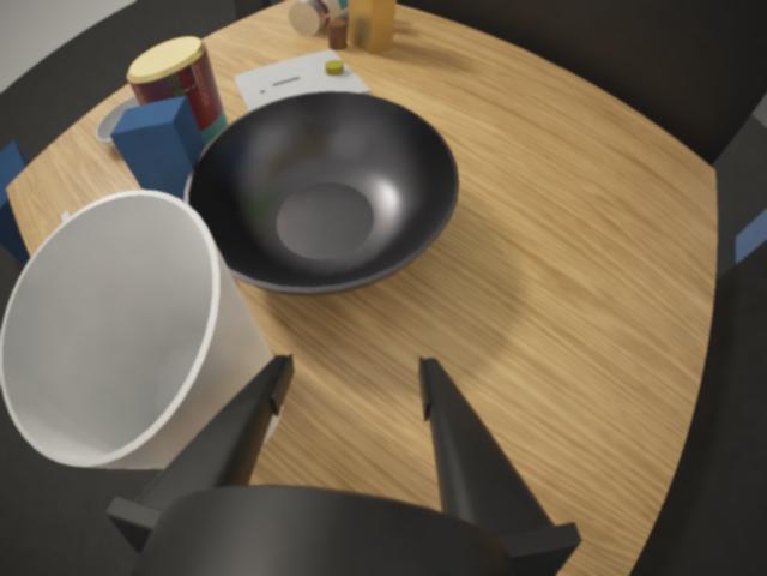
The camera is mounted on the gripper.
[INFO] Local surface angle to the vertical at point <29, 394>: 2°
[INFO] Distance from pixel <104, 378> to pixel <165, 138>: 17.0 centimeters
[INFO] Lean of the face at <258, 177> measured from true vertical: 46°
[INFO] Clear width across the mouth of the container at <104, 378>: 10.3 centimeters
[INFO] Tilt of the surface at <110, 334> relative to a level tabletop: 87°
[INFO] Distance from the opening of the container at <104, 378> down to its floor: 12.9 centimeters
